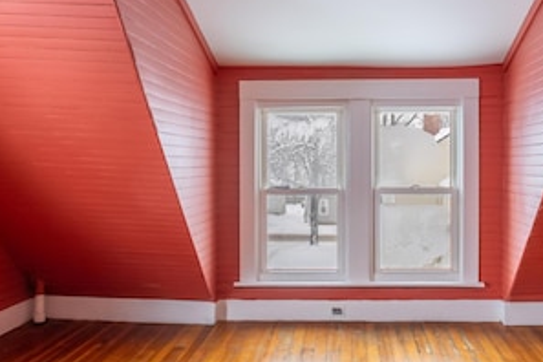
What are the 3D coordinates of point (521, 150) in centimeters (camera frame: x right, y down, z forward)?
(179, -22, 406)

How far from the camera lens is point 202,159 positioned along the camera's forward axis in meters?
4.56

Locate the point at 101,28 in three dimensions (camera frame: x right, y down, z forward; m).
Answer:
(-0.80, -0.74, 3.07)

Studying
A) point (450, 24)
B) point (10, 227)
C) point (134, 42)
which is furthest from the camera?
point (10, 227)

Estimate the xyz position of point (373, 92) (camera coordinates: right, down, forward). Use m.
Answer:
(0.83, -0.71, 4.73)

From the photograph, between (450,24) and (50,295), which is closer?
(450,24)

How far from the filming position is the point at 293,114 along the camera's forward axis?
4.97 meters

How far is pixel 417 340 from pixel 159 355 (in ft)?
5.93

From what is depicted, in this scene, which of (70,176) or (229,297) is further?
(229,297)

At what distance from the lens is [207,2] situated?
12.5ft

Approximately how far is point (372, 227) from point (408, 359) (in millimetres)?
1233

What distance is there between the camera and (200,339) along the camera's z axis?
14.9 feet

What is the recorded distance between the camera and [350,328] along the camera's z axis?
465cm

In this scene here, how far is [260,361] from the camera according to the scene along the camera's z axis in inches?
157

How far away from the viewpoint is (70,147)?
3.81 meters

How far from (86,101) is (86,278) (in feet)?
6.54

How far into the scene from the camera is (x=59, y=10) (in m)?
3.01

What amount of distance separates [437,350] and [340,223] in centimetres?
132

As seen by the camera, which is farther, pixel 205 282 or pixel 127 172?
pixel 205 282

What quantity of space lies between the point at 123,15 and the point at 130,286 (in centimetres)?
254

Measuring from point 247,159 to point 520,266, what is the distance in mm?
2277

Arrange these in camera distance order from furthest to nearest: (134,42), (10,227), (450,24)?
(10,227) > (450,24) > (134,42)

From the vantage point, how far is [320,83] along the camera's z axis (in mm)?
4795
